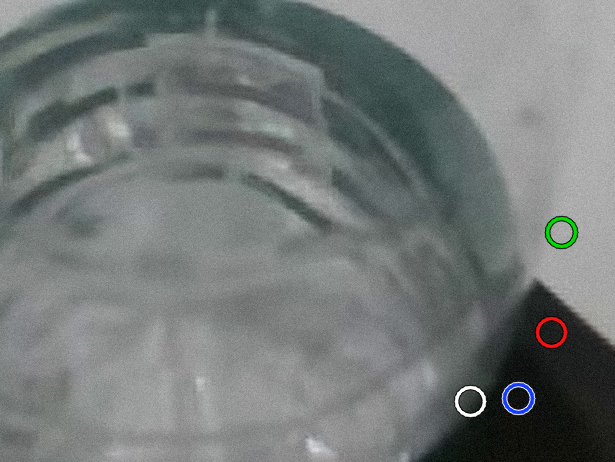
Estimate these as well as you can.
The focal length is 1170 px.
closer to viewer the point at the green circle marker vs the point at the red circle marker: the point at the red circle marker
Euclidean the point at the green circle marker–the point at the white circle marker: 11 cm
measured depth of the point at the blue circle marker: 11 cm
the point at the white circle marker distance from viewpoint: 12 cm
